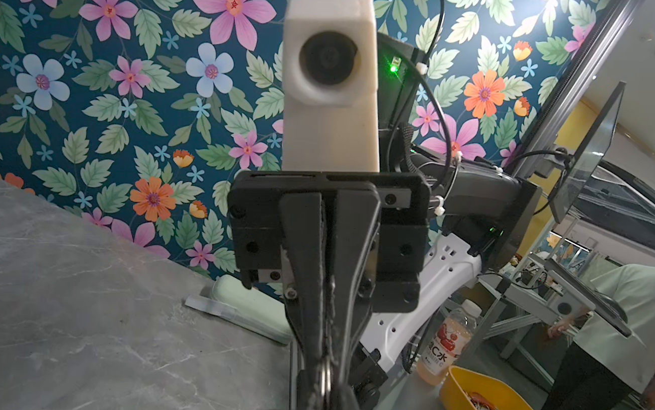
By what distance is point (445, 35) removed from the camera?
2.178 feet

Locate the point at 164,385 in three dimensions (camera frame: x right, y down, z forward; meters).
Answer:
(-0.205, 0.213, 0.421)

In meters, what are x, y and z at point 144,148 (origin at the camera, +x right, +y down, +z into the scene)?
(-0.362, -0.103, 0.674)

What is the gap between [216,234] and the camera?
28.63 inches

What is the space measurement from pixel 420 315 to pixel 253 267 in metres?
0.328

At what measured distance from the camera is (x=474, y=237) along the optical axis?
0.465 metres

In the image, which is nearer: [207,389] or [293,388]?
[207,389]

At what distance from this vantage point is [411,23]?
2.145 ft

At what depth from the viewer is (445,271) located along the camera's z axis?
0.455 m

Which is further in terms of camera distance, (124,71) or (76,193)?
(76,193)

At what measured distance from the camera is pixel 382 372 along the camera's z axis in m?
0.425

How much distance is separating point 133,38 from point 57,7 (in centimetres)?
12.8

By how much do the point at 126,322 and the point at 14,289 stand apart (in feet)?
0.440

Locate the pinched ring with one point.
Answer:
[326, 379]

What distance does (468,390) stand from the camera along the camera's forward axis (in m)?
0.773

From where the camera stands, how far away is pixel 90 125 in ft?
2.144

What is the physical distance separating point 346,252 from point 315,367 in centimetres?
4.3

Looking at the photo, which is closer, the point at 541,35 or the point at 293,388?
the point at 293,388
